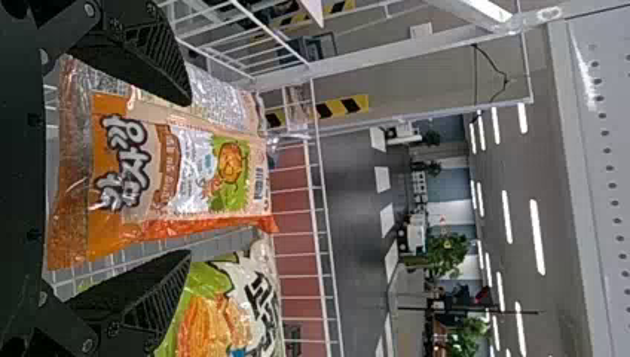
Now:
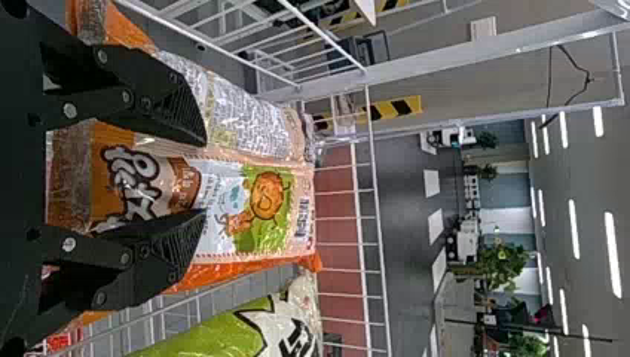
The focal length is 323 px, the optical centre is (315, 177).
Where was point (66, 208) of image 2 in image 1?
[73, 165]
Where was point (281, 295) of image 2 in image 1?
[244, 252]
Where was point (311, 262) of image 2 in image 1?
[268, 223]
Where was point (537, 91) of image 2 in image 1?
[465, 91]
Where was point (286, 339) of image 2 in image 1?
[250, 285]
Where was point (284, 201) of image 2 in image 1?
[243, 169]
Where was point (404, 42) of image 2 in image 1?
[350, 43]
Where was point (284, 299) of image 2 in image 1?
[247, 256]
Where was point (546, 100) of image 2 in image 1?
[473, 99]
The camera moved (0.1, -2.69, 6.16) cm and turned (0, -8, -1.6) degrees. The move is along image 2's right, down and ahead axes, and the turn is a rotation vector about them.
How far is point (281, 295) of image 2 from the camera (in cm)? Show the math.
Match in image 1: (244, 252)
Lens distortion: small
With the camera's turn undone = (244, 252) rotated by (0, 8, 1.6) degrees = (288, 249)
Parallax in y = 249 - 295 = -46 px
Pixels from centre = 249 - 177 = 72 px
Depth = (focal length × move down - pixels from centre × move ahead) / parallax = (323 × (-2.69) - 72 × 6.16) / (-46) = (-868.87 - 443.52) / (-46) = -1312.39 / (-46) = 28.5 cm
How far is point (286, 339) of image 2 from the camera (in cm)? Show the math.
Match in image 1: (250, 285)
Lens distortion: small
With the camera's turn undone = (250, 285) rotated by (0, 8, 1.6) degrees = (293, 282)
Parallax in y = 282 - 339 = -57 px
Pixels from centre = 282 - 177 = 105 px
Depth = (focal length × move down - pixels from centre × move ahead) / parallax = (323 × (-2.69) - 105 × 6.16) / (-57) = (-868.87 - 646.8) / (-57) = -1515.67 / (-57) = 26.6 cm
